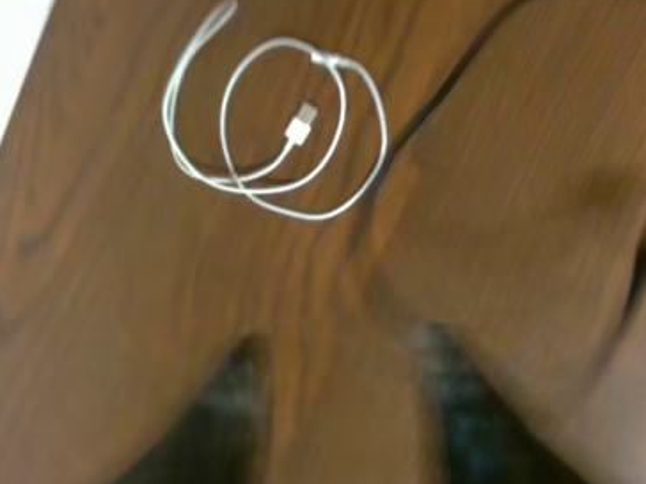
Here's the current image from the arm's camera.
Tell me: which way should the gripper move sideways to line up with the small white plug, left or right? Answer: left
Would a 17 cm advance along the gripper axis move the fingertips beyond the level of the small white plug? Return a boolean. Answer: false
